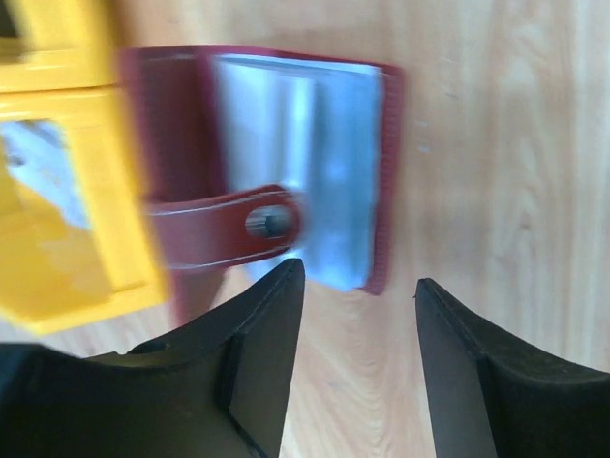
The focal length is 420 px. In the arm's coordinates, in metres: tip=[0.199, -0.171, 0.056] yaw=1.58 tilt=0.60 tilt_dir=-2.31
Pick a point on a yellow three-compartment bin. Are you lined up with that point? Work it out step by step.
Yellow three-compartment bin: at (58, 274)
Going straight down, the gripper lands at: (399, 231)
Error right in the picture ~ -0.195 m
Error up in the picture ~ -0.055 m
Picture right, in the arm's axes = (cos(yaw), sin(yaw)) = (cos(1.58), sin(1.58)) = (-0.009, 1.000)
Picture up, in the arm's axes = (-sin(yaw), cos(yaw)) = (-1.000, -0.009)
Move = error right * picture right + error up * picture up = -0.195 * (-0.009, 1.000) + (-0.055) * (-1.000, -0.009) = (0.057, -0.195) m
Goal = tip + move = (0.199, -0.171) + (0.057, -0.195) = (0.256, -0.366) m
Length of the move = sqrt(0.057**2 + (-0.195)**2) = 0.203 m
Lined up (within 0.02 m)? 0.203 >= 0.02, so no
